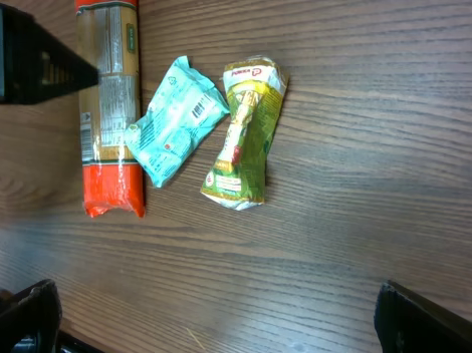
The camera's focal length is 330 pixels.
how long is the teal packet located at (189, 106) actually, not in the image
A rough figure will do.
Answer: Approx. 114 mm.
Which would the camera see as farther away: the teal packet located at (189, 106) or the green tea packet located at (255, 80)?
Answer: The teal packet.
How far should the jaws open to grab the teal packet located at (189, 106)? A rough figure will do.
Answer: Approx. 71 mm.
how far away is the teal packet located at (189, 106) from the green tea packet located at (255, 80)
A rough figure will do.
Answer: Approx. 84 mm.
